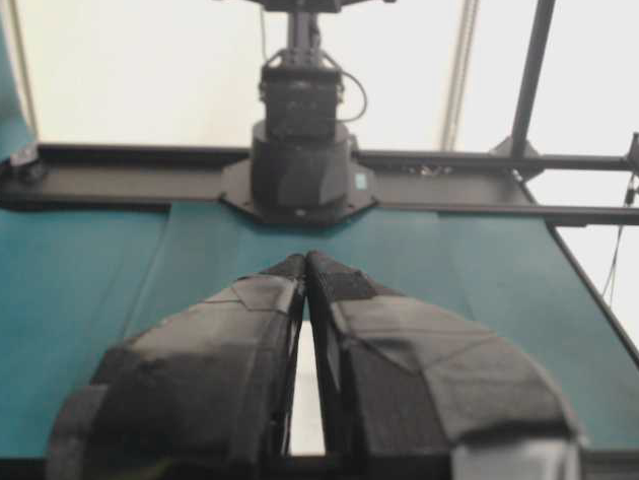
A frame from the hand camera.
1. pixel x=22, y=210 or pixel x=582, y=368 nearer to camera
pixel x=582, y=368
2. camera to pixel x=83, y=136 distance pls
1.38 metres
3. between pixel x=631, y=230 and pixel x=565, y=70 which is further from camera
pixel x=565, y=70
